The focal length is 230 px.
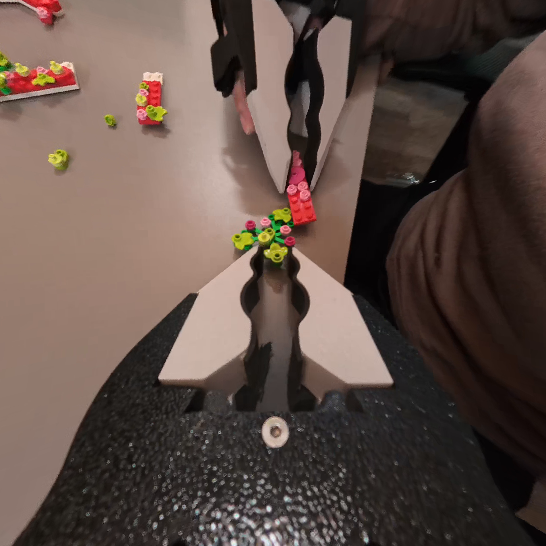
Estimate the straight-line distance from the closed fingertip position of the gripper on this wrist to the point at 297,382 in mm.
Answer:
83

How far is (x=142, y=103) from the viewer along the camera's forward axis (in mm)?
185

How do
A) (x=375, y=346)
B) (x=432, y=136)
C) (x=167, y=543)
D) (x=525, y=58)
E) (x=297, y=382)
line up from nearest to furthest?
(x=167, y=543) → (x=375, y=346) → (x=297, y=382) → (x=525, y=58) → (x=432, y=136)

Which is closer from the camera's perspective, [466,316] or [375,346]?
[375,346]

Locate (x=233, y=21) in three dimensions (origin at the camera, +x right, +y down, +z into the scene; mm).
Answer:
(-21, -133, 122)

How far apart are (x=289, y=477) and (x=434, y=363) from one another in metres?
0.251

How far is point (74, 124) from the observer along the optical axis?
18.5cm

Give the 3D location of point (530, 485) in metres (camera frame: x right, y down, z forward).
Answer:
(0.250, 0.207, 0.223)

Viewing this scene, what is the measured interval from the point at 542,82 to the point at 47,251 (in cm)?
34.3

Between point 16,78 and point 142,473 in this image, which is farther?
point 16,78

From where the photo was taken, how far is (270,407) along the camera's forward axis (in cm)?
13.2

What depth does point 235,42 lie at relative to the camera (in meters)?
0.128

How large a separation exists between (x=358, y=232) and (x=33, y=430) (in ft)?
1.148

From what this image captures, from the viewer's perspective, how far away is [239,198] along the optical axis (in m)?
0.178

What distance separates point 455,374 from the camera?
0.710ft

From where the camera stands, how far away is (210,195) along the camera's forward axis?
176mm

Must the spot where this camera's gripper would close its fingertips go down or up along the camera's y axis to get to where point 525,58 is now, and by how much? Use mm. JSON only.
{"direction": "up", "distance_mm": 145}

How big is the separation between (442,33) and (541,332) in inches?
12.06

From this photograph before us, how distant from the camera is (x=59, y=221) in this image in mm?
157

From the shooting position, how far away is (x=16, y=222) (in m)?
0.154

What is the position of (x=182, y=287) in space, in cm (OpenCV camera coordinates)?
(-5.9, 1.0, 15.0)

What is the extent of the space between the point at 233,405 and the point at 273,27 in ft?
0.701

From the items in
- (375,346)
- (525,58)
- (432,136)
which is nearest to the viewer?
(375,346)

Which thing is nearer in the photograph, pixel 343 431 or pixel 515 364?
pixel 343 431

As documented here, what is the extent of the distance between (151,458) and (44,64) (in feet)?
1.070

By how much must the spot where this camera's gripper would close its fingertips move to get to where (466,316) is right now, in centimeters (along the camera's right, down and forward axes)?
(16.7, 5.2, 4.5)

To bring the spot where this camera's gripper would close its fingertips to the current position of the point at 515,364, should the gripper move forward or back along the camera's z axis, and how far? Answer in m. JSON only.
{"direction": "forward", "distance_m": 0.021}
